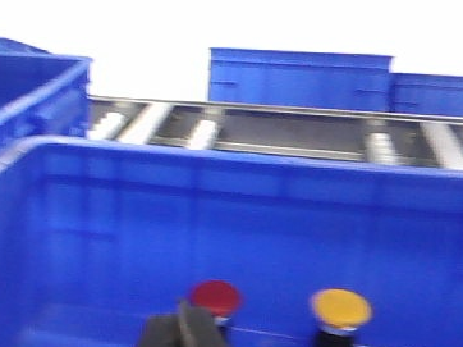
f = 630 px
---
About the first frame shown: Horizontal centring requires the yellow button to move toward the left.
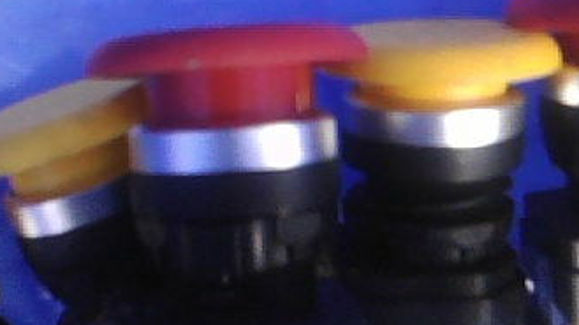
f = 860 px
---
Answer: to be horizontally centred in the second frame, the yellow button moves left.
